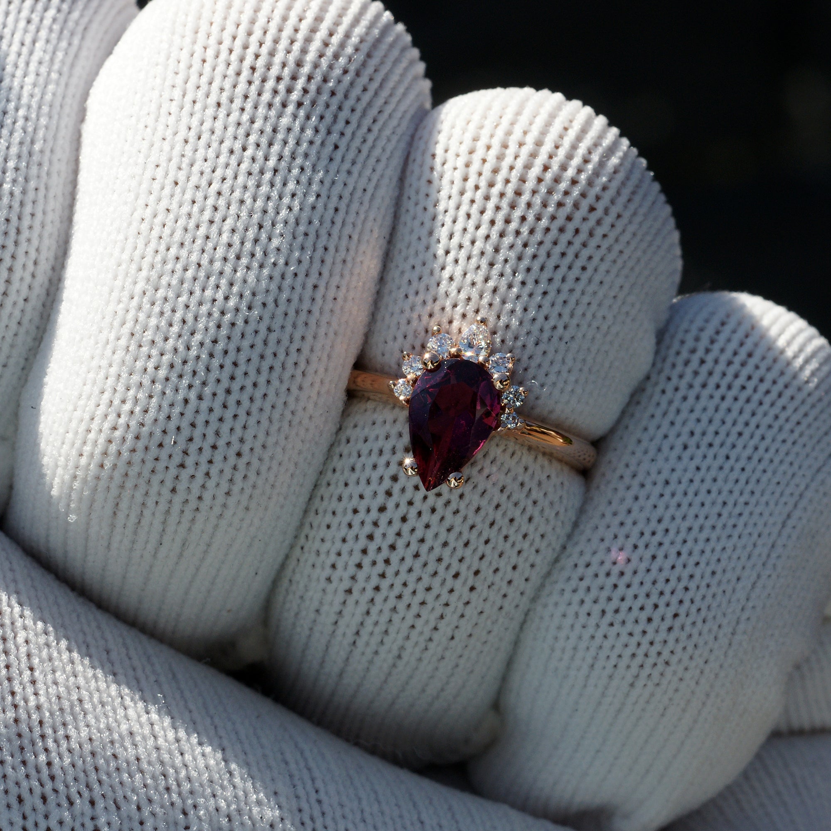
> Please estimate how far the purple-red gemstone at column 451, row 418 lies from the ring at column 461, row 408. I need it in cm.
0.1 centimetres.
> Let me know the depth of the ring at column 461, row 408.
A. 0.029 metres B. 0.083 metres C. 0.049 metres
B. 0.083 metres
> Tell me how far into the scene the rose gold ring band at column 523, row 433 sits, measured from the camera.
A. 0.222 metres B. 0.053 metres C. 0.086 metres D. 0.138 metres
C. 0.086 metres
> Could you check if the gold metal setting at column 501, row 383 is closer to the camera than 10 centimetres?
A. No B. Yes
B. Yes
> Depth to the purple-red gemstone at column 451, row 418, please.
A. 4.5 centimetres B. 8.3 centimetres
B. 8.3 centimetres
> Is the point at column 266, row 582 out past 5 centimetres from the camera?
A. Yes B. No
A. Yes
